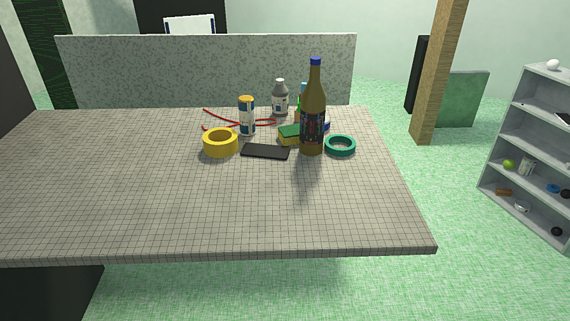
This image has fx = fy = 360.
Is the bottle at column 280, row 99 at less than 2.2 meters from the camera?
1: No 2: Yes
2: Yes
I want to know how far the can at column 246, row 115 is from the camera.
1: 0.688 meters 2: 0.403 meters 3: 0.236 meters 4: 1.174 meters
4: 1.174 meters
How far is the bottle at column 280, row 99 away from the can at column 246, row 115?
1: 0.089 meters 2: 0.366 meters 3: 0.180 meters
3: 0.180 meters
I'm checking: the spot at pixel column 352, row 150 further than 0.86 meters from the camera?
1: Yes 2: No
1: Yes
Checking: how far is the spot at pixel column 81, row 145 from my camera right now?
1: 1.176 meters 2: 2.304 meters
1: 1.176 meters
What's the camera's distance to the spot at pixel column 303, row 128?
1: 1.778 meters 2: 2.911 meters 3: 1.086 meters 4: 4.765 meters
3: 1.086 meters
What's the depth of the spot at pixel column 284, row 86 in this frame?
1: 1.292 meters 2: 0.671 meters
1: 1.292 meters
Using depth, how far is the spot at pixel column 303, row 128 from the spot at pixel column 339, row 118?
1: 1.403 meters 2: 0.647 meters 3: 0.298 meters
3: 0.298 meters
